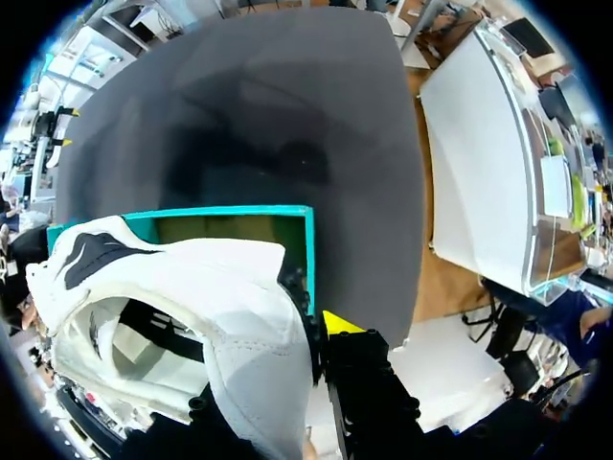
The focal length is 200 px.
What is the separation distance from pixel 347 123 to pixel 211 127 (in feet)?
0.95

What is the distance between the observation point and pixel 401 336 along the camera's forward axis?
1.332 ft

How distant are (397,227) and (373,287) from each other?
0.435 feet

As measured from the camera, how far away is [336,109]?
13.94 inches

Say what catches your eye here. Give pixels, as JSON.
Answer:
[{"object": "white shoe", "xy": [192, 307]}]

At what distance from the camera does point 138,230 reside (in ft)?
1.06

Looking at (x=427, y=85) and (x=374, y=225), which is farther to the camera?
(x=427, y=85)

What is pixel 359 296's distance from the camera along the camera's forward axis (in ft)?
1.30

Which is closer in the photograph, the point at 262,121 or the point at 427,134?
the point at 262,121

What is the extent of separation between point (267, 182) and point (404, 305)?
0.39m

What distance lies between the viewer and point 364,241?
38.3 cm

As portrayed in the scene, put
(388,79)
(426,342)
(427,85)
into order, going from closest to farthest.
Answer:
(388,79) → (427,85) → (426,342)

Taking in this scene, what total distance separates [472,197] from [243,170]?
918 mm

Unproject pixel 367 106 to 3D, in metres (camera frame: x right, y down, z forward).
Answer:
(0.130, -0.268, 0.350)

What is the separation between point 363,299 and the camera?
39.6cm

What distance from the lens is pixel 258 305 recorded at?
0.259 feet

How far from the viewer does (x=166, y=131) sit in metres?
0.37

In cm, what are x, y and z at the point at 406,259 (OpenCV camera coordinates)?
(21.1, 5.1, 38.4)
